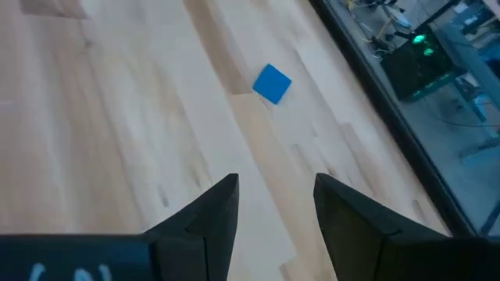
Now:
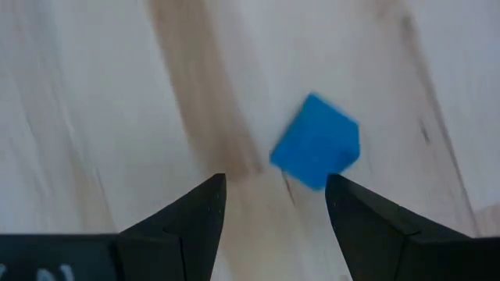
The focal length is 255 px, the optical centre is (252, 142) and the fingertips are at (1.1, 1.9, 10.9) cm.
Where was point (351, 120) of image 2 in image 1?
[288, 78]
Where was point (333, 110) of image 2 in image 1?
[280, 72]
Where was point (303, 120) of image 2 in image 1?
[266, 74]
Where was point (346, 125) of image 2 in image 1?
[286, 79]
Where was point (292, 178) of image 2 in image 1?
[264, 98]
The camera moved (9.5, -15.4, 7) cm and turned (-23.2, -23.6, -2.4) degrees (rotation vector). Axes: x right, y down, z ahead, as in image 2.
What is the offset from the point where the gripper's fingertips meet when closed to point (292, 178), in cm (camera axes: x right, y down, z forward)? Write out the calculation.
In image 1: (264, 98)
Lens distortion: small
With the camera's turn undone = (264, 98) rotated by (23.2, 23.6, 2.4) degrees = (399, -37)
Disparity in y = -37 - 178 = -215 px
Pixels from centre = -37 - 142 = -179 px
Depth = (focal length * move down - pixels from centre * move ahead) / disparity = (255 * (-15.4) - (-179) * 7) / (-215) = (-3927 - (-1253)) / (-215) = -2674 / (-215) = 12.4 cm
Right of the camera = (x - centre x) * depth / focal length = (292 - 252) * 12.4 / 255 = 1.9 cm
Down from the camera = (y - centre y) * depth / focal length = (178 - 142) * 12.4 / 255 = 1.8 cm
From the fingertips = (right, down, depth) - fingertips = (1.9, 1.8, 12.4) - (1.1, 1.9, 10.9) = (0.8, -0.1, 1.5) cm
Between the fingers? no
